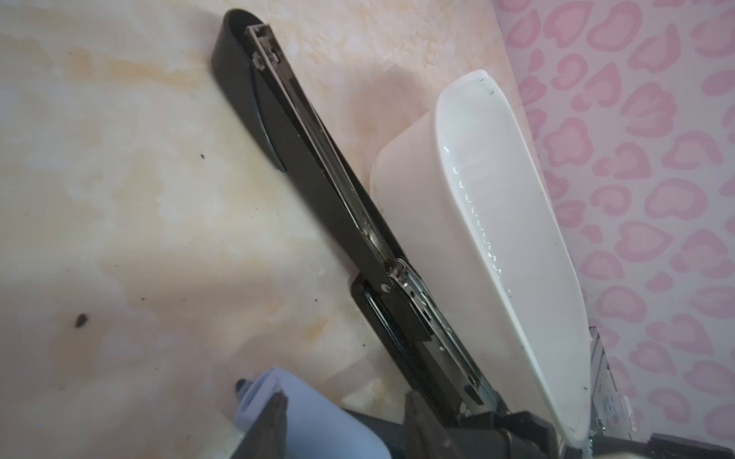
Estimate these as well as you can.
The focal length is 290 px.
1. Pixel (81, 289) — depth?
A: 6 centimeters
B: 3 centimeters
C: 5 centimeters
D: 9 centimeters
D: 9 centimeters
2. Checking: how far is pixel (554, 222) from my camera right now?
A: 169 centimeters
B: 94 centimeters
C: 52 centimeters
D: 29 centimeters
D: 29 centimeters
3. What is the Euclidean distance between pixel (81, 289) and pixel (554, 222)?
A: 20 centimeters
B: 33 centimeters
B: 33 centimeters
